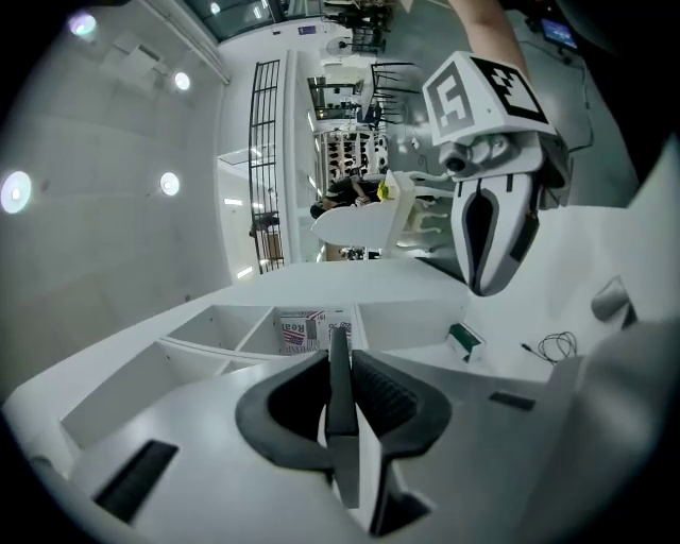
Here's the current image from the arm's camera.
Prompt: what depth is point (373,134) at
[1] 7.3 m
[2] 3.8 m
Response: [2] 3.8 m

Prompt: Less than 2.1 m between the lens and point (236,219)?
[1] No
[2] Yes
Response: [1] No

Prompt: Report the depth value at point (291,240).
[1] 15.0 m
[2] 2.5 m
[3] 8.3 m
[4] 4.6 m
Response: [4] 4.6 m

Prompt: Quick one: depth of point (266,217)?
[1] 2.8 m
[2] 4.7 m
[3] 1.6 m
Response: [2] 4.7 m

